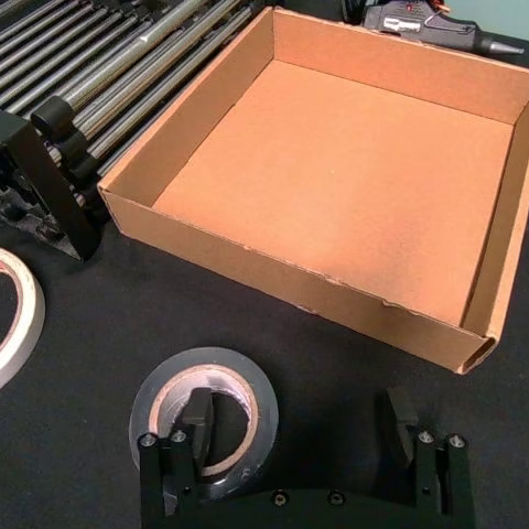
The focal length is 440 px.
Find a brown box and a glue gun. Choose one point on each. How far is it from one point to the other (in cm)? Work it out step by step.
Brown box: pixel (341, 168), depth: about 28.0 cm
Glue gun: pixel (421, 21), depth: about 33.2 cm
Offset across the image: about 14.4 cm
Depth offset = 33.2 - 28.0 = 5.2 cm
Straight-line distance = sqrt(offset across the image^2 + depth offset^2) = sqrt(14.4^2 + 5.2^2) = 15.3 cm
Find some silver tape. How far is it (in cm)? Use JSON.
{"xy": [220, 369], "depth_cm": 19.1}
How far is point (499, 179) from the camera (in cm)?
27.5
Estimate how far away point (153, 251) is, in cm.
24.5
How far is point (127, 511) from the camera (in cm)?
17.3
